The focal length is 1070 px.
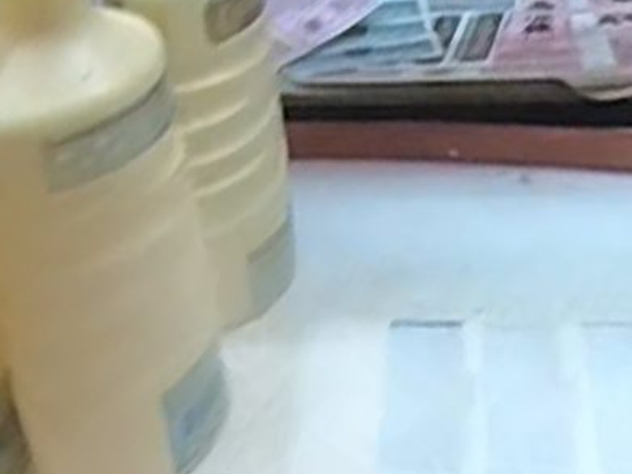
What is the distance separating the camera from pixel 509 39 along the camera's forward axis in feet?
2.330

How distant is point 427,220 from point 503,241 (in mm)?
40

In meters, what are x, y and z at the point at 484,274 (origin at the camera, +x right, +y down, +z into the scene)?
(0.081, 0.018, 0.530)

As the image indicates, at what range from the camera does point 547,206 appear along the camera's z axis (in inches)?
22.73

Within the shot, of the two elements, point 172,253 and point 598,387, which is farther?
point 598,387

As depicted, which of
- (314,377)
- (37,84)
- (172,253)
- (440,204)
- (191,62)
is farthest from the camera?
(440,204)

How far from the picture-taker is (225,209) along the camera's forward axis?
47.2 cm

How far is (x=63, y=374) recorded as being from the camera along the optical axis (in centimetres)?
38.5

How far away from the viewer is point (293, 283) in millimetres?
527

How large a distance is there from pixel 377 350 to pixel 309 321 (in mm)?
37

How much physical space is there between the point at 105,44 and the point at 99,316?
96mm

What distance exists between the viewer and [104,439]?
0.399 metres

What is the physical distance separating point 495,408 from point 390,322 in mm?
74

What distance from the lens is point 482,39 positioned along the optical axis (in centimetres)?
71.8

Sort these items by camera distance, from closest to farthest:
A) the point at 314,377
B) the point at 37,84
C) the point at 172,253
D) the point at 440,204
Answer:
the point at 37,84 < the point at 172,253 < the point at 314,377 < the point at 440,204

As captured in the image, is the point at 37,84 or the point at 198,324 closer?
the point at 37,84

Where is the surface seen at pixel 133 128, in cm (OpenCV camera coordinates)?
(-6.2, -3.7, 35.9)

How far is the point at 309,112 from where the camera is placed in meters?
0.659

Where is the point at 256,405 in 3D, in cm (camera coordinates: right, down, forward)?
(-2.6, 7.3, 46.7)

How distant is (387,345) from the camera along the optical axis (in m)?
0.497

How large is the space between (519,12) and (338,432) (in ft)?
1.318

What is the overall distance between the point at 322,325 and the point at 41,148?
0.676ft
